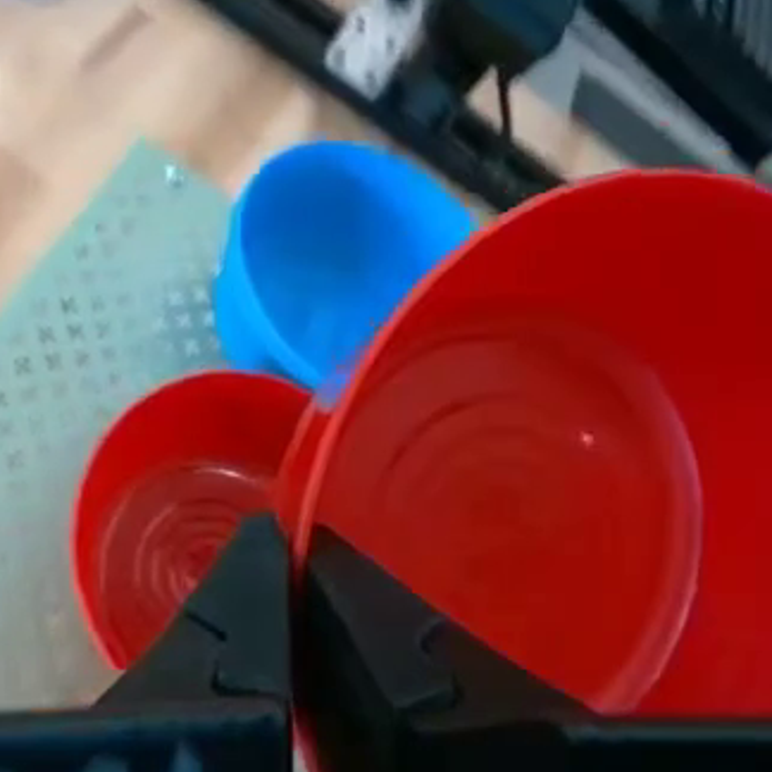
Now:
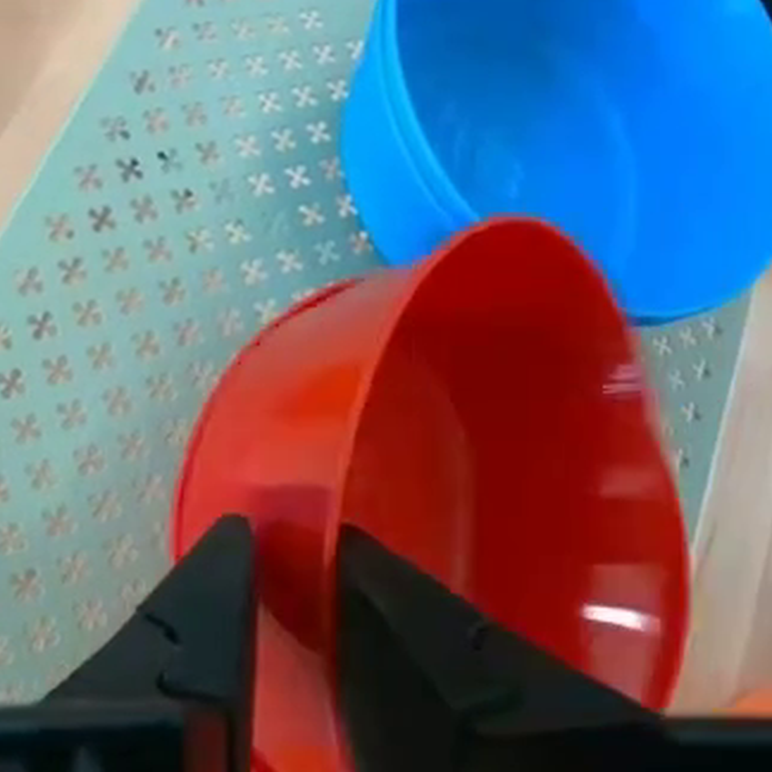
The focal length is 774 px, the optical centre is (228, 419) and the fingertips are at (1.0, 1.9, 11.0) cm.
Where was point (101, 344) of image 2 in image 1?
[33, 431]
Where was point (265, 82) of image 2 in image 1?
[166, 258]
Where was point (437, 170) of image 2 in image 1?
[268, 324]
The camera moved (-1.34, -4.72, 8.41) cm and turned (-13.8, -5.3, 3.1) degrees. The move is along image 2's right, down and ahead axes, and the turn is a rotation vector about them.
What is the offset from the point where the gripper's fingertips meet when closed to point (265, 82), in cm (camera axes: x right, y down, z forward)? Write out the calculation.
In image 1: (166, 258)
Lens distortion: small
With the camera's turn undone = (166, 258) rotated by (13.8, 5.3, -3.1) degrees = (221, 52)
Disparity in x = 221 − 265 = -44 px
Pixels from centre = 221 − 228 = -7 px
Depth = (focal length × move right − pixels from centre × move ahead) ÷ disparity = (774 × (-1.34) − (-7) × 8.41) ÷ (-44) = (-1037.16 − (-58.87)) ÷ (-44) = -978.29 ÷ (-44) = 22.2 cm
Right of the camera = (x − centre x) × depth ÷ focal length = (265 − 228) × 22.2 ÷ 774 = 1.1 cm
Down from the camera = (y − centre y) × depth ÷ focal length = (82 − 419) × 22.2 ÷ 774 = -9.7 cm
From the fingertips = (right, down, depth) − fingertips = (1.1, -9.7, 22.2) − (1.0, 1.9, 11.0) = (0.1, -11.6, 11.2) cm
If I closed now, would that point be between the fingertips? no
